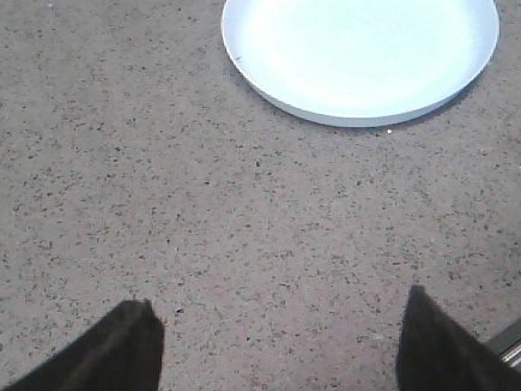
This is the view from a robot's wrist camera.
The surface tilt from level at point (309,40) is 1 degree.
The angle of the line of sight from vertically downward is 35 degrees.
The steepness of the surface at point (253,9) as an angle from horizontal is 26 degrees.
